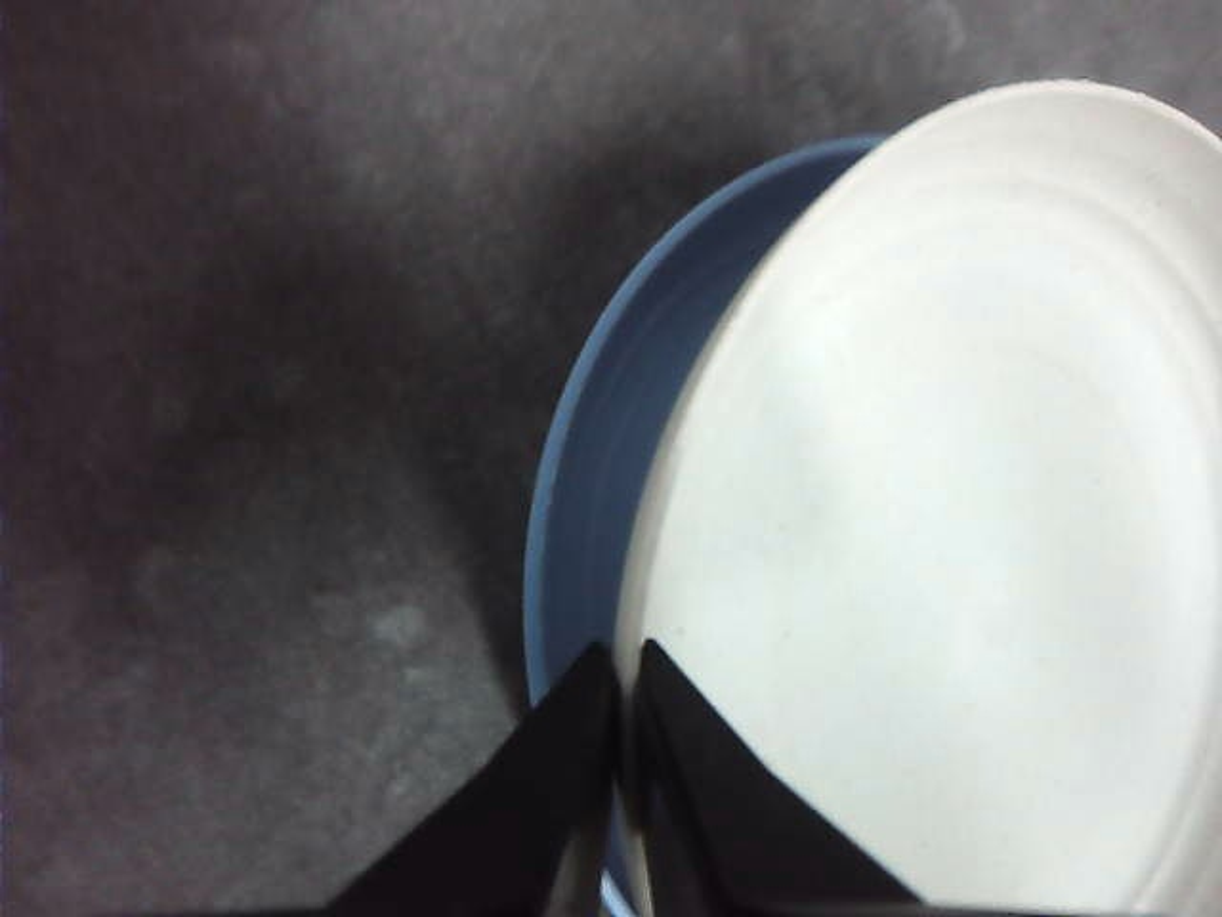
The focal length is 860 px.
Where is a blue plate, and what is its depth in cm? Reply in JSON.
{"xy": [613, 459], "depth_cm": 17.4}
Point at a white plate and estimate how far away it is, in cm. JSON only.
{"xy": [927, 539], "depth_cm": 16.6}
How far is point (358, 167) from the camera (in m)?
0.172
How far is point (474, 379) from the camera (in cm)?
17.8
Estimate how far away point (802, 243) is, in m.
0.144
